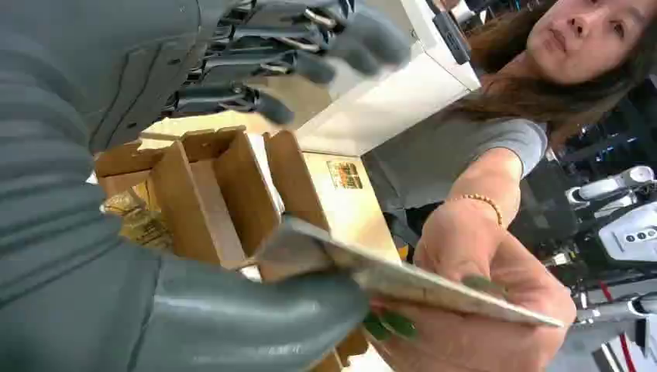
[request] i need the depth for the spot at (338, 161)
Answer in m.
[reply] 0.557
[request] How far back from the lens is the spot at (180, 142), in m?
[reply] 0.232
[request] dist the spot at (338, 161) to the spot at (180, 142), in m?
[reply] 0.347
